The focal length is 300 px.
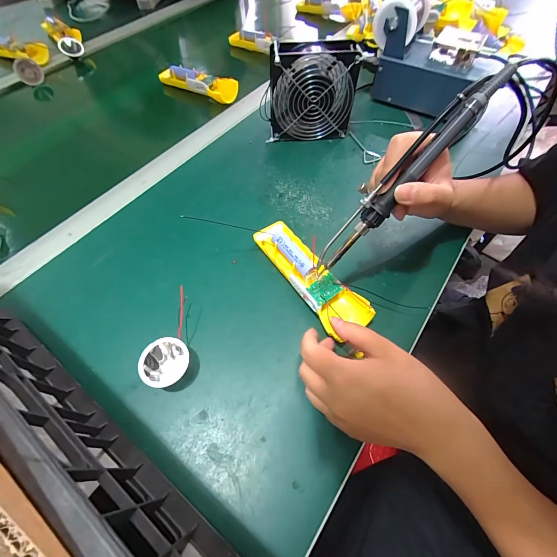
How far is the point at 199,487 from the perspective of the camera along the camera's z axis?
0.801 ft

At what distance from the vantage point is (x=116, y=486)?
0.191 meters

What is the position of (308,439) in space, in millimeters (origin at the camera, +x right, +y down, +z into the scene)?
(27, 145, 265)

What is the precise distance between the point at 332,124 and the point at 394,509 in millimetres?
534

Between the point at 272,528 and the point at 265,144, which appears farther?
the point at 265,144

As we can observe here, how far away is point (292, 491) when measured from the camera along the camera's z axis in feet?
0.807

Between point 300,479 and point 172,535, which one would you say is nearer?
point 172,535

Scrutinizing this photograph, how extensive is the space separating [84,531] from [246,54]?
2.604ft

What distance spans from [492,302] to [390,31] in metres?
0.416

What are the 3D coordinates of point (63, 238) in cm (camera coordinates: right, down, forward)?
(-27.2, -5.0, 37.4)

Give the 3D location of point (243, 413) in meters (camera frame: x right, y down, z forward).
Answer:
(-0.033, 0.125, 0.275)

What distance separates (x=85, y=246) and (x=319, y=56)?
0.384m

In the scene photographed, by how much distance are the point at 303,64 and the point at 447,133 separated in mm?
247

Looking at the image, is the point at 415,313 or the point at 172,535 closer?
the point at 172,535

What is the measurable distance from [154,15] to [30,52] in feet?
0.993

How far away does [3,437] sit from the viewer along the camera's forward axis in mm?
143

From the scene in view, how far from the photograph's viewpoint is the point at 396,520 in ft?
1.171

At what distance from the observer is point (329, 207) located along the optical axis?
404 millimetres

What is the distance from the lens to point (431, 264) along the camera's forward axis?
357mm

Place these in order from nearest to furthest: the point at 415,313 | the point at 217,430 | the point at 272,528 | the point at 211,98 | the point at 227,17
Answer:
the point at 272,528, the point at 217,430, the point at 415,313, the point at 211,98, the point at 227,17

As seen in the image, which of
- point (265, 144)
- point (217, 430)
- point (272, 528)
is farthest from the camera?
point (265, 144)

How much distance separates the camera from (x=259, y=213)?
1.303 ft

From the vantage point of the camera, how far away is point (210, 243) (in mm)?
371
